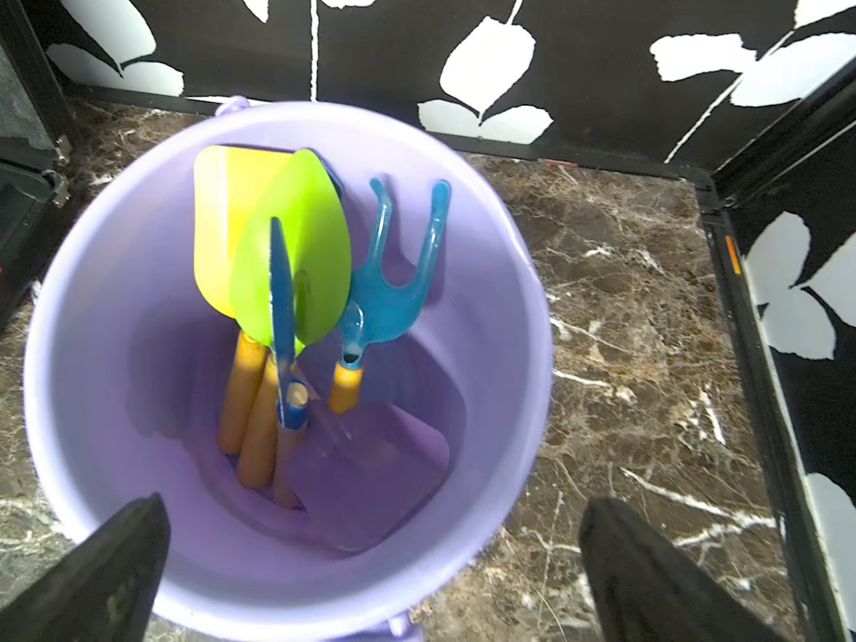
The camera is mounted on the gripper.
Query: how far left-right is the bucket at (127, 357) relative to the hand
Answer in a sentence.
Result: To line the gripper up with the bucket at (127, 357), it needs to move 4.6 in left.
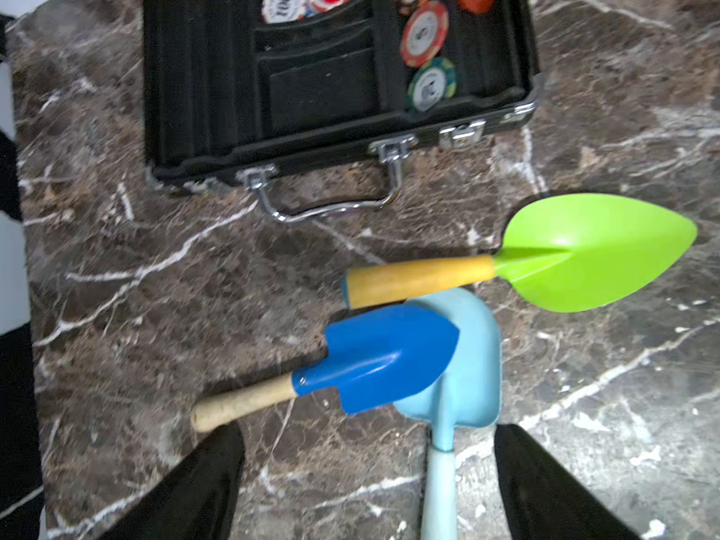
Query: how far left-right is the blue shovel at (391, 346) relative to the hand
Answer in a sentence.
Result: To line the gripper up with the blue shovel at (391, 346), it needs to move 0.7 in right.
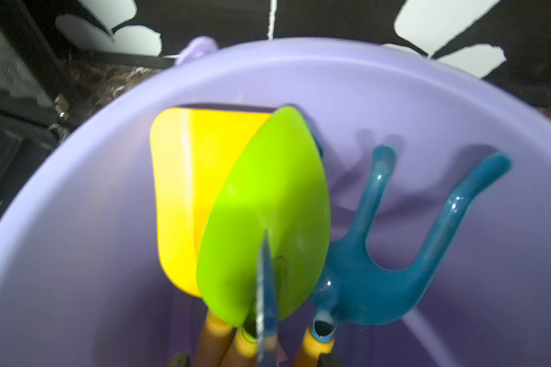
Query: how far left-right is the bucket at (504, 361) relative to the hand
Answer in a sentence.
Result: To line the gripper up with the bucket at (504, 361), it needs to move 4.2 in right.
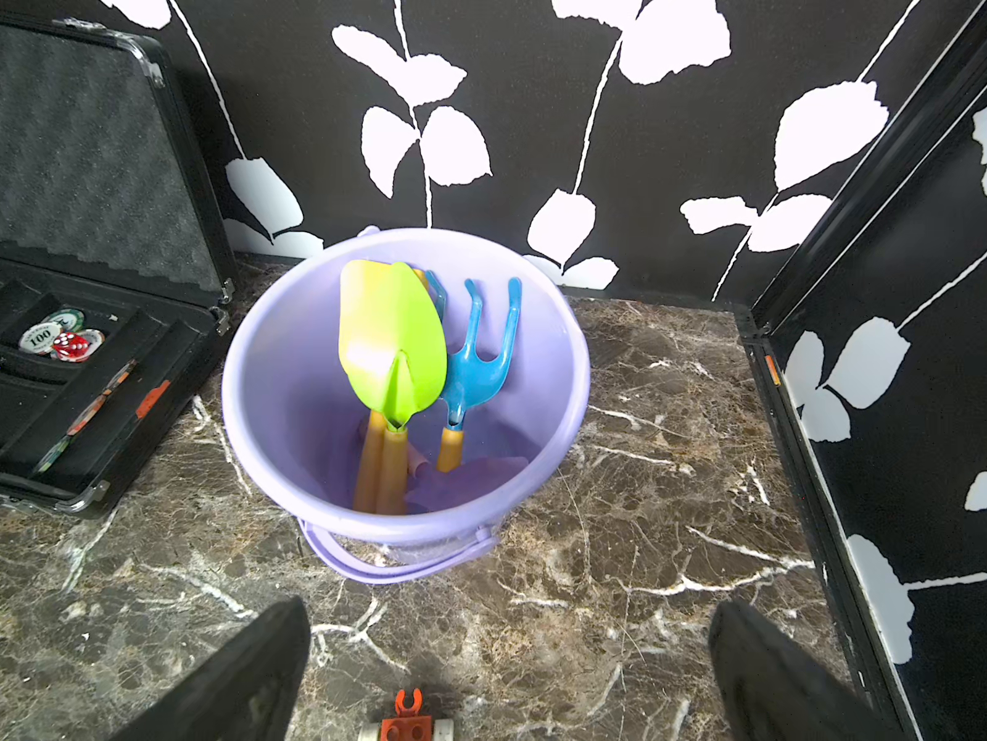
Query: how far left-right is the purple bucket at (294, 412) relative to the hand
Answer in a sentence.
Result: To line the gripper up with the purple bucket at (294, 412), it needs to move 5.7 in left.
